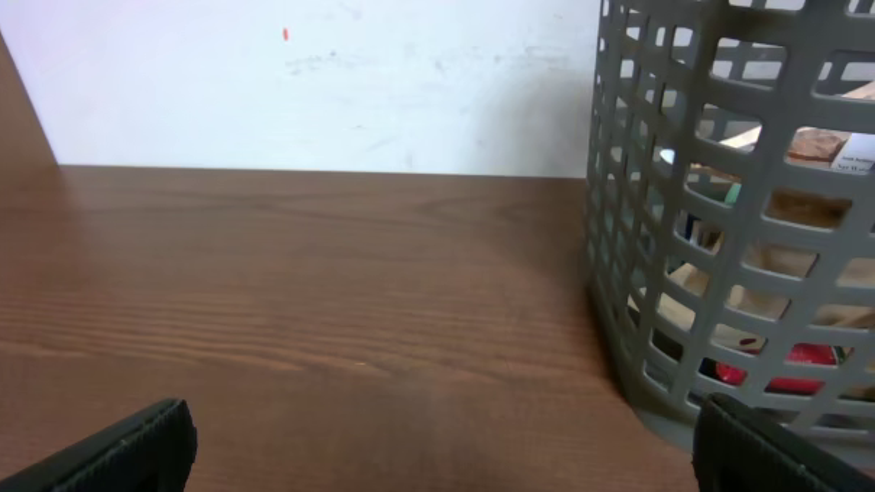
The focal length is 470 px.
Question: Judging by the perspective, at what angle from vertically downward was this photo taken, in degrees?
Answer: 59 degrees

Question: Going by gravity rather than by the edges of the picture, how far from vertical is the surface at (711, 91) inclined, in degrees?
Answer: 10 degrees

